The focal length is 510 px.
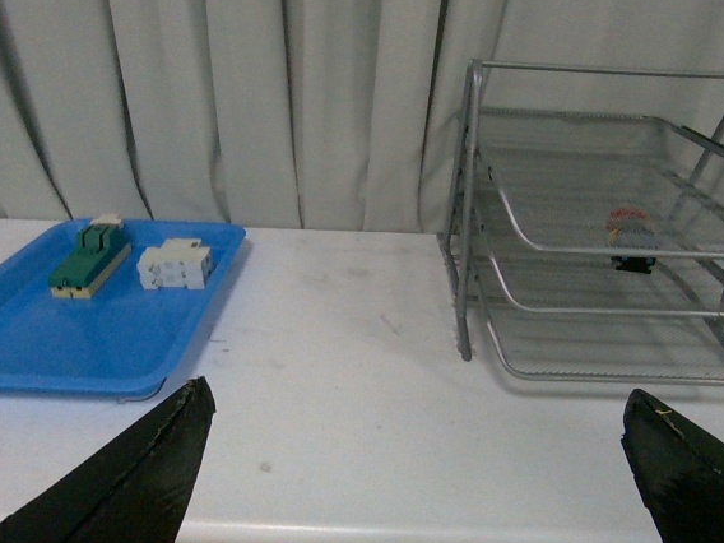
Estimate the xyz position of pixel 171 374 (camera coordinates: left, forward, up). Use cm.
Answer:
(16.3, 43.5, -8.8)

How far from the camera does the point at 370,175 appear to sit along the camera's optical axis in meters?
0.687

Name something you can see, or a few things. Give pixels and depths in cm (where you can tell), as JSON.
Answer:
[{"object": "white block", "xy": [175, 265], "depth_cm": 59.4}, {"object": "rack", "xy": [467, 219], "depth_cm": 50.8}, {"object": "button", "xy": [629, 235]}, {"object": "green block", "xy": [88, 258], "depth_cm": 60.7}, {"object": "blue tray", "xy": [33, 347]}]

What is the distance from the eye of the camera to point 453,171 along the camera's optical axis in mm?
657

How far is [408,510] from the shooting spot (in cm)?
36.0

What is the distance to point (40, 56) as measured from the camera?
0.615 meters

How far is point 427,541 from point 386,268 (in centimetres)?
37.1

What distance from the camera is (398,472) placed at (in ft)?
1.277

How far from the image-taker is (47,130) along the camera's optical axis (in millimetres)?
664

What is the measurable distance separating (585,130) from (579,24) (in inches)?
4.99

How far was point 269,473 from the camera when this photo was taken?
385 millimetres

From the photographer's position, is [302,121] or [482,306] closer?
[482,306]

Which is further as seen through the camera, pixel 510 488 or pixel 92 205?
pixel 92 205

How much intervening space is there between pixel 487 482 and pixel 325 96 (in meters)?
0.473

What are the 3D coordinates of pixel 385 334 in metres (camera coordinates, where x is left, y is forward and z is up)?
(-0.025, 0.538, -0.067)

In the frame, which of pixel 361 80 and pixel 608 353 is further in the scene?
pixel 361 80

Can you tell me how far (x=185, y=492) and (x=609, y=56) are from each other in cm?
67.5

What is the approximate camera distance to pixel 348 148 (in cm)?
67.9
